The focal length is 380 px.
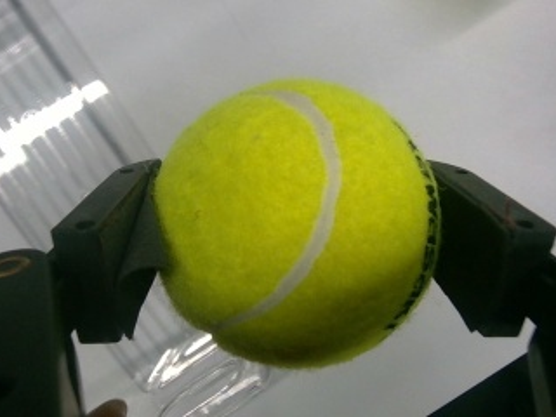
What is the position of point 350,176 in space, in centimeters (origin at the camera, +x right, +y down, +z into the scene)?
(1.4, -0.6, 7.5)

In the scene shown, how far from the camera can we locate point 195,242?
8.0cm

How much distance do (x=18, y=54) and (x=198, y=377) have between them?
228mm

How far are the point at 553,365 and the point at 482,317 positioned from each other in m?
0.016

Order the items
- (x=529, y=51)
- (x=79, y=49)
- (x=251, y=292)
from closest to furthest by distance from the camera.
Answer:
(x=251, y=292)
(x=79, y=49)
(x=529, y=51)

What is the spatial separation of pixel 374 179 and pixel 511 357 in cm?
25.7

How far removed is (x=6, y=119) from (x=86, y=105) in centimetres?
4.8

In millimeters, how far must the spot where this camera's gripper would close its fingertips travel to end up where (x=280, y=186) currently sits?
33

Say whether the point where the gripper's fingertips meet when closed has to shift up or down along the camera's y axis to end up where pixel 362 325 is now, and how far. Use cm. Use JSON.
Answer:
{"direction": "down", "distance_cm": 2.9}

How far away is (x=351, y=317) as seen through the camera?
7.6 centimetres

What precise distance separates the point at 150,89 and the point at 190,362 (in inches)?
6.87

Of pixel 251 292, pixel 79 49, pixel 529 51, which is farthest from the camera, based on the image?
pixel 529 51

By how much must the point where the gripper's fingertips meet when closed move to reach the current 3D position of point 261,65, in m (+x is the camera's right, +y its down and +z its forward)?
(-0.014, -0.083, 0.124)

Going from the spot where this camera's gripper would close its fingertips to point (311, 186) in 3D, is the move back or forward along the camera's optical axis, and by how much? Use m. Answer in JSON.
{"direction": "back", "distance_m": 0.033}

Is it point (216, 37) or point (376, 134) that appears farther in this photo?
point (216, 37)

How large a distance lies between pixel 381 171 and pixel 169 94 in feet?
0.608

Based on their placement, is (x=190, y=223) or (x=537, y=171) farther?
(x=537, y=171)

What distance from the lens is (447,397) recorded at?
260 mm

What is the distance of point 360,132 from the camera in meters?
0.079

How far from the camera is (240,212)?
0.249 feet

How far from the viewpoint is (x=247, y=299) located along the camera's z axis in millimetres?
75

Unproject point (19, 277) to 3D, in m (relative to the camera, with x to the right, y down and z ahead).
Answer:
(-0.047, 0.013, 0.068)

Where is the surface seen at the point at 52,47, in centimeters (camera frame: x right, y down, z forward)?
(-13.4, -9.5, 22.0)

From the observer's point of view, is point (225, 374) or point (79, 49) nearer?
point (79, 49)

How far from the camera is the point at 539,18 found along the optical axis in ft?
0.794

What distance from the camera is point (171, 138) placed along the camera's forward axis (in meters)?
0.231

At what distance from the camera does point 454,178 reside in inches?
3.77
